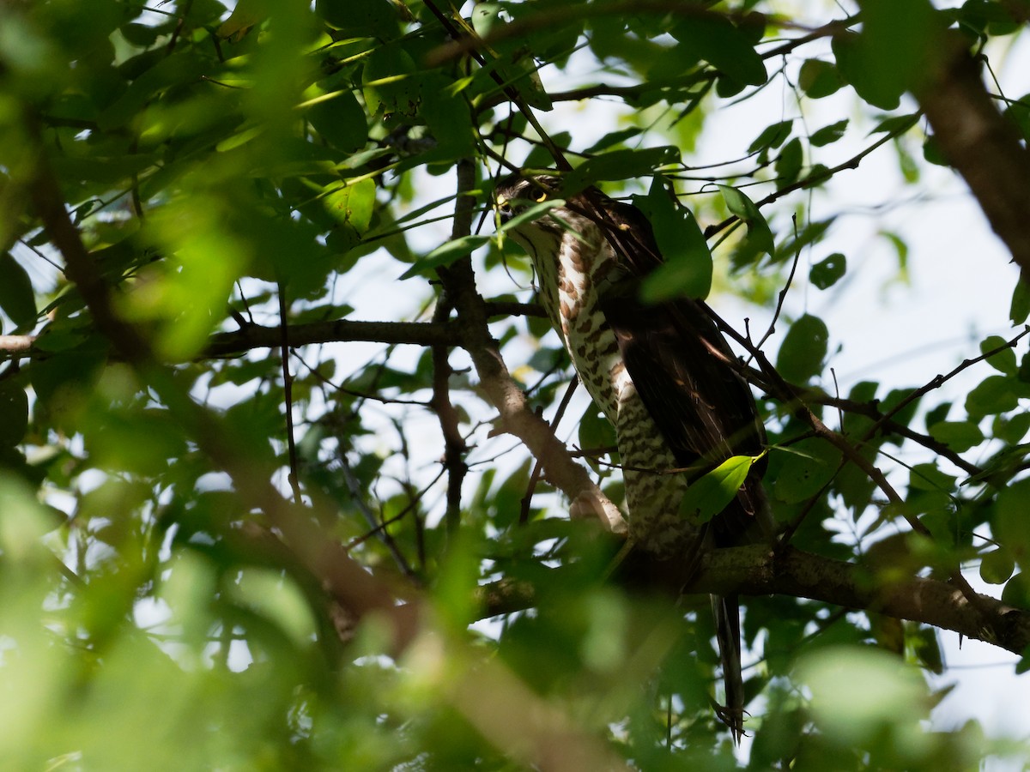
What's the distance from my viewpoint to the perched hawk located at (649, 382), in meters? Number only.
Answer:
1.144
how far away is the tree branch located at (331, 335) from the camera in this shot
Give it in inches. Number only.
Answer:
43.2
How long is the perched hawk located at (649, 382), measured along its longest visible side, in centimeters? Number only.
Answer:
45.5
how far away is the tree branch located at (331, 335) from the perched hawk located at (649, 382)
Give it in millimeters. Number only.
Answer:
249
